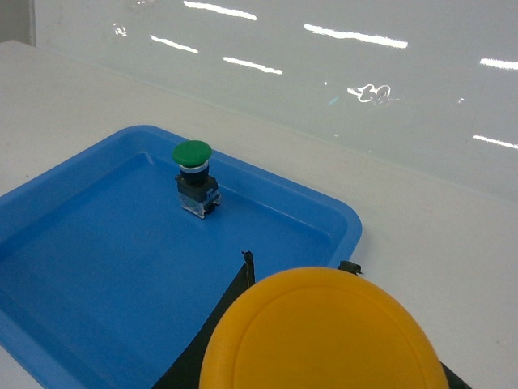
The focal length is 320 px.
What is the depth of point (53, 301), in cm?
27.4
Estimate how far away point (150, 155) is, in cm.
42.9
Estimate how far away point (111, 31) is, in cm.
63.0
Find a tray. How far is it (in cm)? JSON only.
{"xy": [114, 275], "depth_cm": 29.6}
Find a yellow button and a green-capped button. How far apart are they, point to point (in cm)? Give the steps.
Yellow button: at (310, 327), depth ≈ 6.6 cm
Green-capped button: at (191, 153), depth ≈ 30.7 cm
Gap in the image plane ≈ 10.5 cm
Depth gap = 30.7 - 6.6 = 24.1 cm
Distance = sqrt(gap in the image plane^2 + depth gap^2) = sqrt(10.5^2 + 24.1^2) = 26.3 cm
